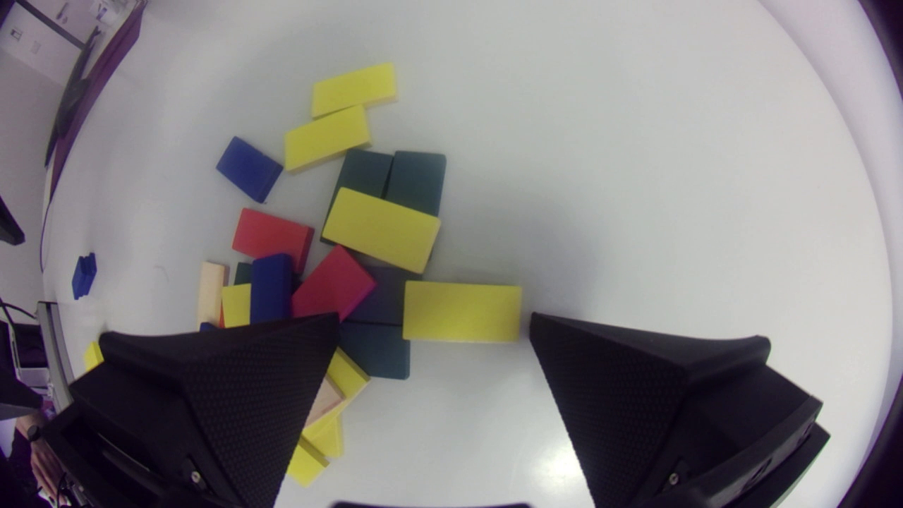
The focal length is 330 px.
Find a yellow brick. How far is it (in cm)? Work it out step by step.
Pixel: (462, 311)
Opposite edges: (404, 310), (520, 315)
Apparent size = √((520 − 404)² + (315 − 310)²) = 116 px
Physical size ≈ 4.2 cm
Distance = focal length × physical size ÷ apparent size = 330 × 4.2 ÷ 116 = 11.9 cm
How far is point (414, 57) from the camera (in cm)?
14.0
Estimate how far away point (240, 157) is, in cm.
14.0
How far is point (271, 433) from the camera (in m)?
0.06
